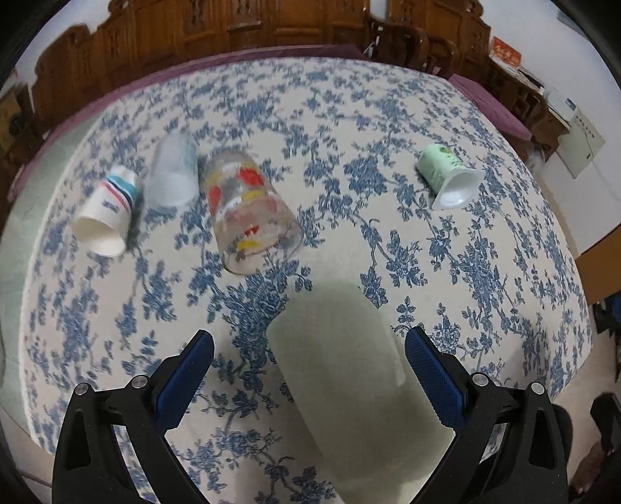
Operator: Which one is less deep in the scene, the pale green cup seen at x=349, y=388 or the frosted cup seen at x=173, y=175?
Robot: the pale green cup
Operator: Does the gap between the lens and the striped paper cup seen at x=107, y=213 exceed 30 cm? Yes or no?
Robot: no
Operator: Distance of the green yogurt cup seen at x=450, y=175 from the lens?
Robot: 20.2 cm
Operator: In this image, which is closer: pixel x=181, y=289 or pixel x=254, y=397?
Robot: pixel x=254, y=397
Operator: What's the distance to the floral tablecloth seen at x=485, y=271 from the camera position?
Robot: 21.6 cm
